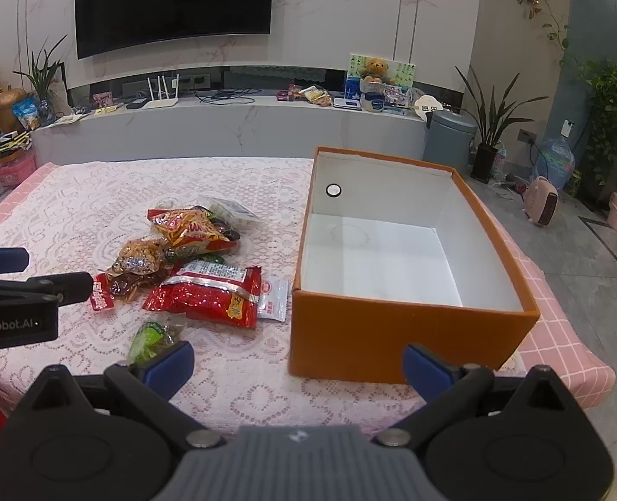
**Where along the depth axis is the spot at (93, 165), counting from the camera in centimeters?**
66.8 cm.

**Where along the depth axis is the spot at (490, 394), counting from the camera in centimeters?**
7.5 cm.

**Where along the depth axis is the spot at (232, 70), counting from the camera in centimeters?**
167.0 cm.

